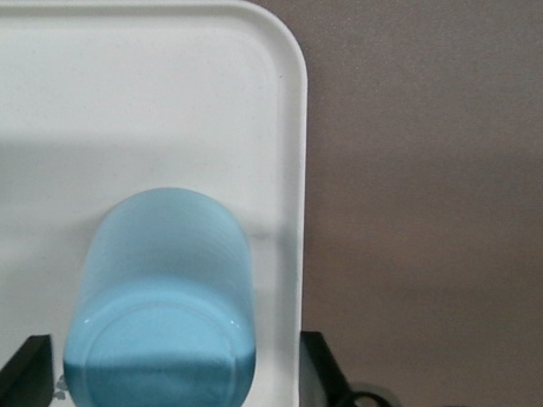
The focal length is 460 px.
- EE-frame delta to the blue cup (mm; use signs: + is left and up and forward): (+2, +19, -40)
